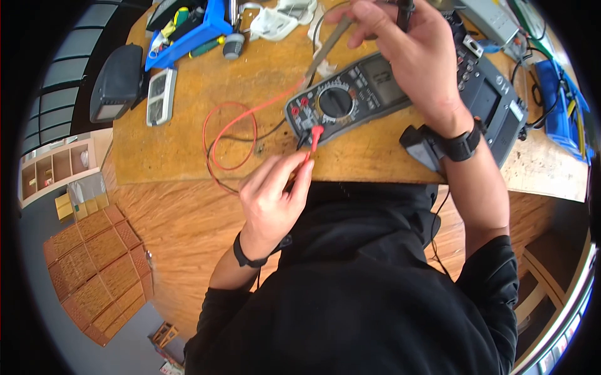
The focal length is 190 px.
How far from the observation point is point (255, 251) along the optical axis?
27.4 centimetres

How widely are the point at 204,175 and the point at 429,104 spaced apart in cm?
40.5

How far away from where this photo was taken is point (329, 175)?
302 mm

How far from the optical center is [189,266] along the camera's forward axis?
1945mm

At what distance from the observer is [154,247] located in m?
2.300

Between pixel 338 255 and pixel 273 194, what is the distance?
139mm

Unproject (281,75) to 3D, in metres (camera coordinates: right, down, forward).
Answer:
(-0.051, -0.206, 0.264)

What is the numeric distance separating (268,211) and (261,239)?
6.2 cm

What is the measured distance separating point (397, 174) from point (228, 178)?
302 mm

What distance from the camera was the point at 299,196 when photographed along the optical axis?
247mm

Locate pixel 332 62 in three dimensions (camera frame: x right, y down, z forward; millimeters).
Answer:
(31, -215, 241)

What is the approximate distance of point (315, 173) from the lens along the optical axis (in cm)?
30.6

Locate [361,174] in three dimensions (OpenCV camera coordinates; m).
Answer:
(0.076, -0.040, 0.290)

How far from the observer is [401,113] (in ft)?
0.795

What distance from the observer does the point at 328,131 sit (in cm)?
24.2

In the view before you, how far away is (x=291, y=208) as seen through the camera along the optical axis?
242 millimetres
